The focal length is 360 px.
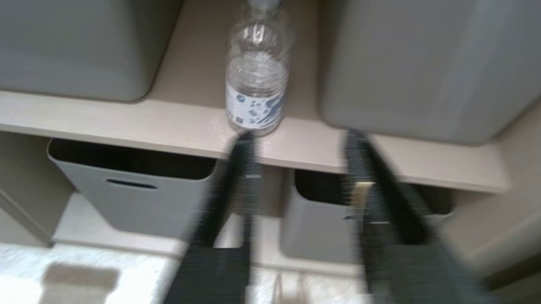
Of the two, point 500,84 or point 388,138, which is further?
point 388,138

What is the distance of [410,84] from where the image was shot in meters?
0.361

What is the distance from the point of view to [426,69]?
0.342 m

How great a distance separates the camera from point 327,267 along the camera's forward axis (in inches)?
29.91

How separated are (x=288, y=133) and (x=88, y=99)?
24.8cm

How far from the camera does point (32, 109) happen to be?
16.47 inches

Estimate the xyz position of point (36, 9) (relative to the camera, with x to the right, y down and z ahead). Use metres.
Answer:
(-0.212, -0.129, 0.319)

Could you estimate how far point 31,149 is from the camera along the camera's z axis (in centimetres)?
60.5

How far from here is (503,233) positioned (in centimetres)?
43.4

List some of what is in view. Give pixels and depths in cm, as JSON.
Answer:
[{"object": "bottle", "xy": [256, 68], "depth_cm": 33.8}]

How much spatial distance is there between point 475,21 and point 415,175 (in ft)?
0.617

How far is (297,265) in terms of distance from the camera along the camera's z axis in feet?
2.471

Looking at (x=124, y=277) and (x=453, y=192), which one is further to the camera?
(x=124, y=277)

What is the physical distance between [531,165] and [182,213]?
50.6 cm

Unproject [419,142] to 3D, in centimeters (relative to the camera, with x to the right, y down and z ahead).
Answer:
(18.5, -1.2, 44.4)

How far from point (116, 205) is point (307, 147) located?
1.245 ft

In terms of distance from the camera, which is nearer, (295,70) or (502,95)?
(502,95)

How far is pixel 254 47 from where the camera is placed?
1.063ft
